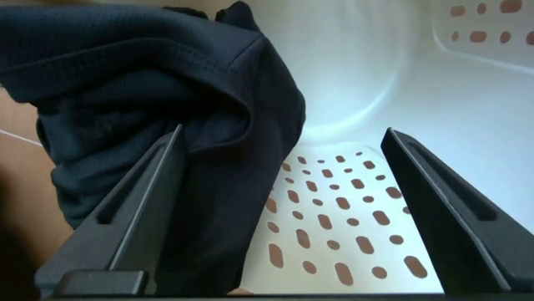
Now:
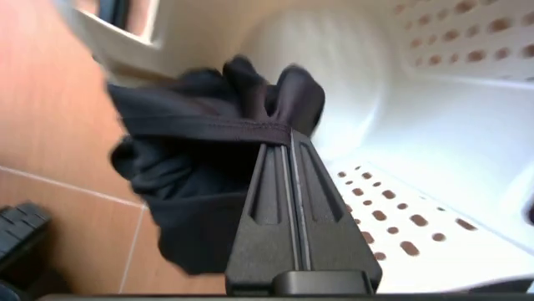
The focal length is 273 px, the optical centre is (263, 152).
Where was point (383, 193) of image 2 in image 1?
[387, 190]
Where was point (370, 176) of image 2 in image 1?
[373, 165]
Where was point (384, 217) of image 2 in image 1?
[388, 227]
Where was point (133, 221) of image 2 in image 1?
hidden
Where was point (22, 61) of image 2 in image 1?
out of view
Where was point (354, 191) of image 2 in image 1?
[353, 181]
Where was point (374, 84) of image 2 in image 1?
[393, 56]
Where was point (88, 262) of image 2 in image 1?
[46, 222]
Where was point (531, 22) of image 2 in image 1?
out of view
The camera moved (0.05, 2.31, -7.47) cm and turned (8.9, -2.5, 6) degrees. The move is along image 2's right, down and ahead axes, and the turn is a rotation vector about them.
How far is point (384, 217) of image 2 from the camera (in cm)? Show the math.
Match in image 1: (388, 227)
Lens distortion: small
With the camera's turn undone = (388, 227) rotated by (-8.9, 2.5, -6) degrees = (420, 262)
Disparity in y = 262 - 217 = 45 px
Pixels from centre = 262 - 152 = 110 px
Depth = (focal length * move down - pixels from centre * move ahead) / disparity = (273 * 2.31 - 110 * (-7.47)) / 45 = (630.63 - (-821.7)) / 45 = 1452.33 / 45 = 32.3 cm
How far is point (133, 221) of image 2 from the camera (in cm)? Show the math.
Match in image 1: hidden, so can't triangulate
Estimated depth ≈ 58.4 cm
